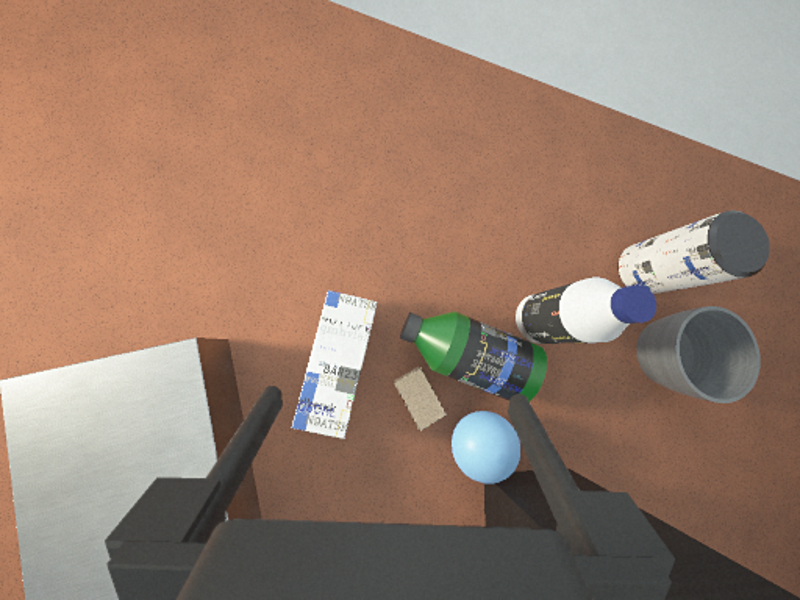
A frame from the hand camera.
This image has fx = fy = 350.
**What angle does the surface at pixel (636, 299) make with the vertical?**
90 degrees.

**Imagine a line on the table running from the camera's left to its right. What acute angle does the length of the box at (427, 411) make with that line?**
61 degrees.

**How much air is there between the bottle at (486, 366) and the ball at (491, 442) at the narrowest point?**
1.7 cm.

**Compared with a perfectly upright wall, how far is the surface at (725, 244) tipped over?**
89 degrees.

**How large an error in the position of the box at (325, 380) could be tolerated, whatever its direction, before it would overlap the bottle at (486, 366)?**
3.3 cm.

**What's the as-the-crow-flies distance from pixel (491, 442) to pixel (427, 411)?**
7.3 cm.

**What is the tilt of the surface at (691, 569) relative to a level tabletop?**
90 degrees.

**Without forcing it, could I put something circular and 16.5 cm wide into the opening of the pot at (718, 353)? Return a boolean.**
False

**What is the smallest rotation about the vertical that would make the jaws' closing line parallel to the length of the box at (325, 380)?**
79 degrees.

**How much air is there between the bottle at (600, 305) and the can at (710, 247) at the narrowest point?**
9.1 cm.

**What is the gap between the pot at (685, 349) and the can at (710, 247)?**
2.4 cm.

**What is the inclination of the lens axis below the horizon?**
79 degrees.

